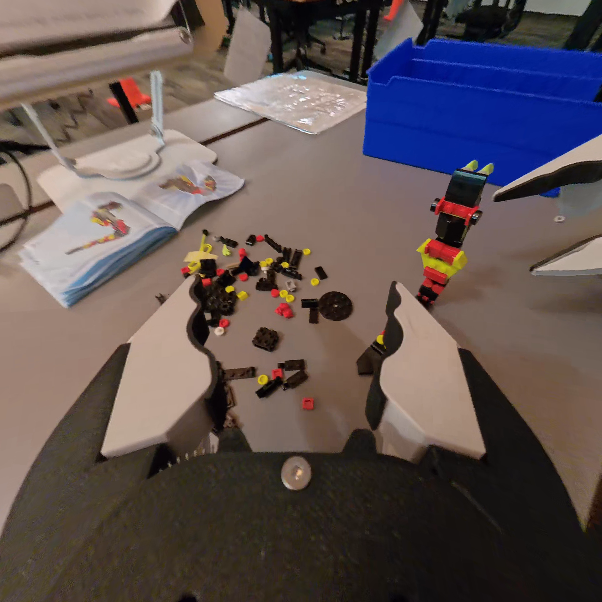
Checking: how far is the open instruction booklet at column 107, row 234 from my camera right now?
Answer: Roughly 27.8 cm.
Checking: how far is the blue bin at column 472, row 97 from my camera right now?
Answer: Roughly 29.1 cm.
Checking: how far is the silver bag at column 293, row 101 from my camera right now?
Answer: Roughly 53.8 cm.
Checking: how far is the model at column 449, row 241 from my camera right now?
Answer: Roughly 16.3 cm.
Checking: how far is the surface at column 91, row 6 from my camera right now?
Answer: Roughly 23.2 cm.
